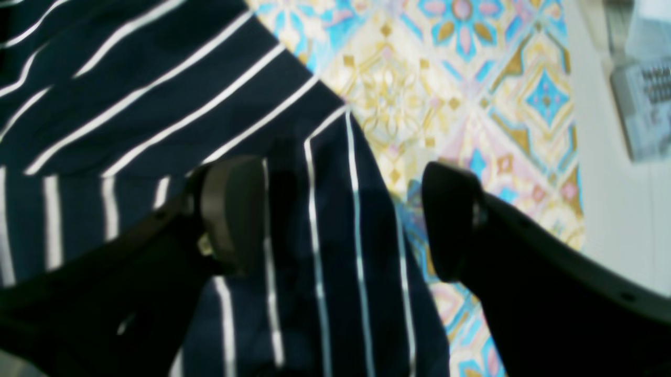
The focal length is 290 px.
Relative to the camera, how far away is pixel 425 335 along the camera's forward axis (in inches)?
7.15

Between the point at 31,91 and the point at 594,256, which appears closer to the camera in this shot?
the point at 31,91

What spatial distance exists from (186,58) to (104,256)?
0.131 meters

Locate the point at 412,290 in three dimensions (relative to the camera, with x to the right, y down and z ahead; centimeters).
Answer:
(4.7, 6.4, 18.0)

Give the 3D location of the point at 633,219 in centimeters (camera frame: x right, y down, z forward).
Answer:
(23.7, 2.4, 22.6)

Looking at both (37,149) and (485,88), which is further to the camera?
(485,88)

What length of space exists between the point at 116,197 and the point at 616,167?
342 millimetres

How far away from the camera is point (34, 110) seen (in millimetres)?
139

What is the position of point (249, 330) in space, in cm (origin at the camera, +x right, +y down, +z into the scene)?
(-4.9, 7.9, 15.9)

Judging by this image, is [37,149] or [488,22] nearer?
[37,149]

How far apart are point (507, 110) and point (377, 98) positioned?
3.79 inches

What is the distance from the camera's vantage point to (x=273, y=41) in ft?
0.545

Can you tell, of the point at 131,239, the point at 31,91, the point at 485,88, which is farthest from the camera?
the point at 485,88

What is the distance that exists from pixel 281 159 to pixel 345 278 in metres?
0.079

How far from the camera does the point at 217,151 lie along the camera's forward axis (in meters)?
0.158

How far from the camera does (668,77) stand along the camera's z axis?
235mm

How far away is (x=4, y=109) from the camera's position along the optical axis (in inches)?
5.36

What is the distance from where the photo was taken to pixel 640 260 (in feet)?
0.746

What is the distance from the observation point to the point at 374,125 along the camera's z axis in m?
0.178

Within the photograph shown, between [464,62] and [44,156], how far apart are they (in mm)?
247

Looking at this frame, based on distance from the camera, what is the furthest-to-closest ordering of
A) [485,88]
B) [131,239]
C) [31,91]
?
[485,88] > [31,91] > [131,239]

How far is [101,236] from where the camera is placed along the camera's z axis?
0.475 ft

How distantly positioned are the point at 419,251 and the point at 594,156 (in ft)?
0.533
